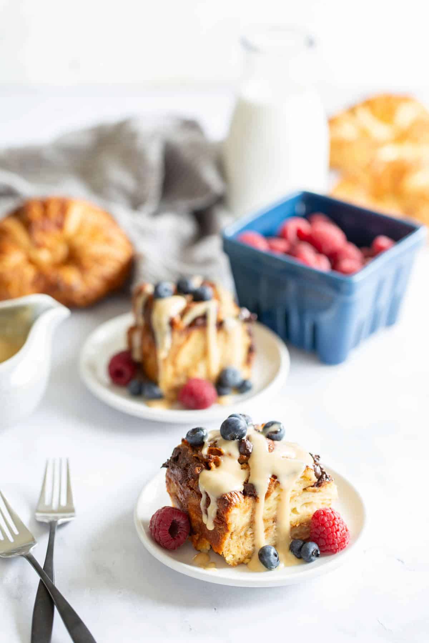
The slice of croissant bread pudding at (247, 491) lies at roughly 68.6 centimeters from the camera.
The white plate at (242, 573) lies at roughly 68.4 centimeters from the camera.
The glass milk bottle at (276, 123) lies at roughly 108.8 centimeters from the camera.
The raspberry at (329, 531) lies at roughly 68.8 centimeters from the camera.
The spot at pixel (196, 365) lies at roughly 88.0 centimeters from the camera.
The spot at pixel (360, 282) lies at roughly 89.2 centimeters from the camera.
